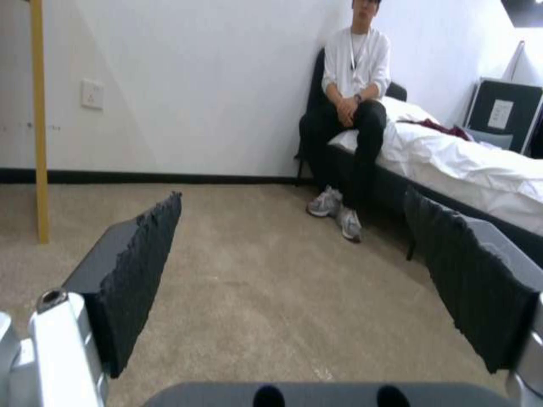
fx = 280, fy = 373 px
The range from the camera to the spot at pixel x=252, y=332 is 0.83 m.
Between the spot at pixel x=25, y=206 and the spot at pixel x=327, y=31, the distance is 2.04 m.
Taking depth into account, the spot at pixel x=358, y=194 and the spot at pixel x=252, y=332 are 1.19 m apart.
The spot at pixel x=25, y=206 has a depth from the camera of 1.08 m.
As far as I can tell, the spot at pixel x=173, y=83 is 1.54 m from the camera.
